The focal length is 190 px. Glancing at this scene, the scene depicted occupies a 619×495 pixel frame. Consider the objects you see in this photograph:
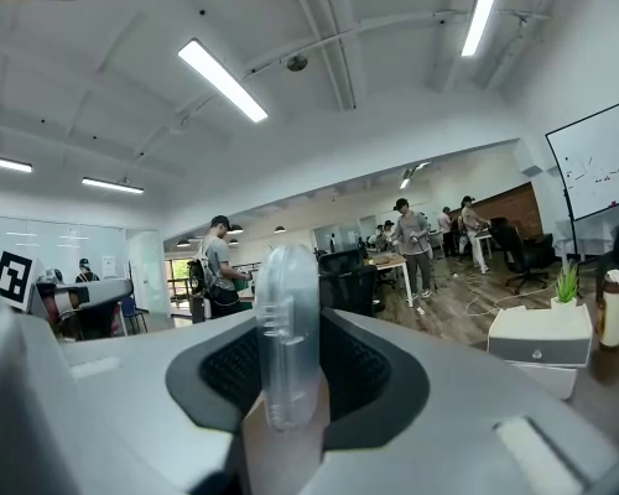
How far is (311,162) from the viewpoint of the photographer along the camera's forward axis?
2.944m

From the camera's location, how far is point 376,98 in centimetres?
248.3

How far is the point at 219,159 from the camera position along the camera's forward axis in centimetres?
358.6

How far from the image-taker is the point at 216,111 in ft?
7.889

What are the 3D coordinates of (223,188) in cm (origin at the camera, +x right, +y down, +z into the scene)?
(-182.5, -121.4, 359.7)

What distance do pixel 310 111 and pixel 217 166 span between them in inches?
91.47

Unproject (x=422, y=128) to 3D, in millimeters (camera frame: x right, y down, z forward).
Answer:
(1809, -1813, 2322)

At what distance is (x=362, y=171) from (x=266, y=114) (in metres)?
1.632

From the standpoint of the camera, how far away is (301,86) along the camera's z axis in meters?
2.159

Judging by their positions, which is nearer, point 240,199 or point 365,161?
point 365,161

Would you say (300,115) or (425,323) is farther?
(300,115)

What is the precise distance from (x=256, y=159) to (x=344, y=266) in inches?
117.62

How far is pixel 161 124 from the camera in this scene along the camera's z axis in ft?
7.463

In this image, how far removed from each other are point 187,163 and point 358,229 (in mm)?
4799

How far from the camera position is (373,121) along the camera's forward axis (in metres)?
2.557

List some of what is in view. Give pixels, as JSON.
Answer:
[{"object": "calculator", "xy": [286, 331]}]

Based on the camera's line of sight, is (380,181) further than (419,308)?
Yes

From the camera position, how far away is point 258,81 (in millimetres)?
1932
